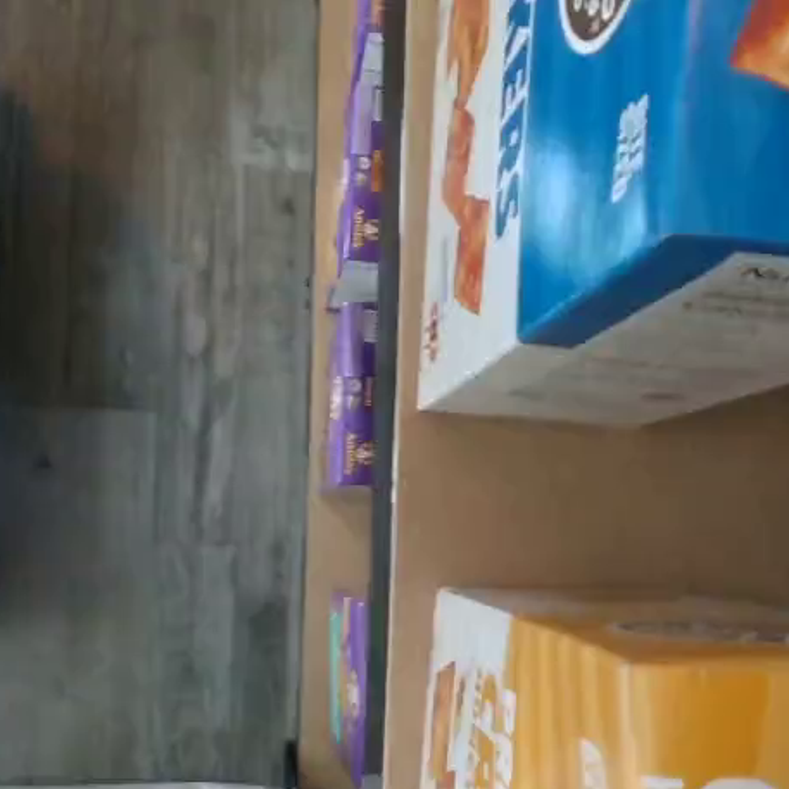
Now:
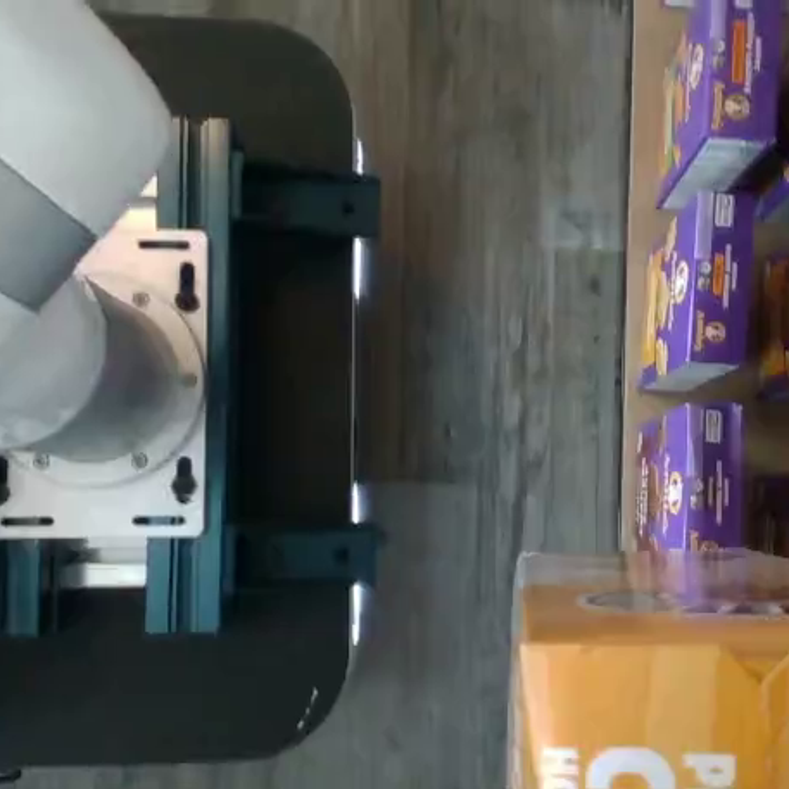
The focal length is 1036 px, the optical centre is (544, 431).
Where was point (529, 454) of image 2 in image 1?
[216, 380]
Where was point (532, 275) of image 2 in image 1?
[219, 191]
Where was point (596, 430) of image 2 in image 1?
[290, 356]
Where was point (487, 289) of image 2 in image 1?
[169, 204]
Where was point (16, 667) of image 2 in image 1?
out of view
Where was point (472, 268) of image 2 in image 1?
[151, 181]
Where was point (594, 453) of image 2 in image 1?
[289, 379]
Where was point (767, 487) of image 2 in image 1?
hidden
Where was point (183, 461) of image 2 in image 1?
out of view
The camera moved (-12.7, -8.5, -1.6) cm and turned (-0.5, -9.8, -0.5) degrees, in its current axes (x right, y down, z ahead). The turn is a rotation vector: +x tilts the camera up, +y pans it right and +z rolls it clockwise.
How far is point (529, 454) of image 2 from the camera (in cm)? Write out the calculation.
In image 1: (216, 380)
Lens distortion: small
With the camera's turn undone = (216, 380) rotated by (0.5, 9.8, 0.5) degrees = (403, 371)
Shift in x = 403 - 529 = -126 px
Pixels from centre = 403 - 544 = -141 px
Depth = (focal length · move right - pixels from centre · move ahead) / shift = (1036 · (-12.7) - (-141) · (-1.6)) / (-126) = (-13157.2 - 225.6) / (-126) = -13382.8 / (-126) = 106.2 cm
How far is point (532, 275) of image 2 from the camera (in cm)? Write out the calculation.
In image 1: (219, 191)
Lens distortion: small
With the camera's turn undone = (219, 191) rotated by (0.5, 9.8, 0.5) degrees = (407, 189)
Shift in x = 407 - 532 = -125 px
Pixels from centre = 407 - 544 = -137 px
Depth = (focal length · move right - pixels from centre · move ahead) / shift = (1036 · (-12.7) - (-137) · (-1.6)) / (-125) = (-13157.2 - 219.2) / (-125) = -13376.4 / (-125) = 107.0 cm
